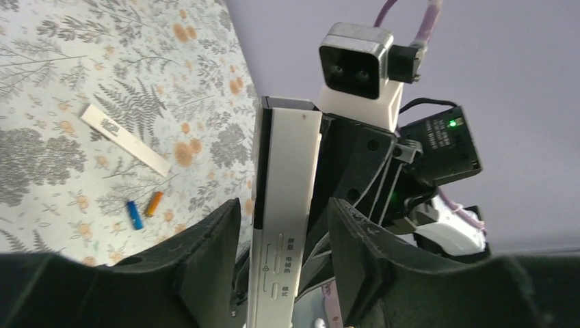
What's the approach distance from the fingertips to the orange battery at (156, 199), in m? 0.174 m
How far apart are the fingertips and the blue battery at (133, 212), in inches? 14.0 in
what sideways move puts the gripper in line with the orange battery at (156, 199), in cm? left: 21.0 cm
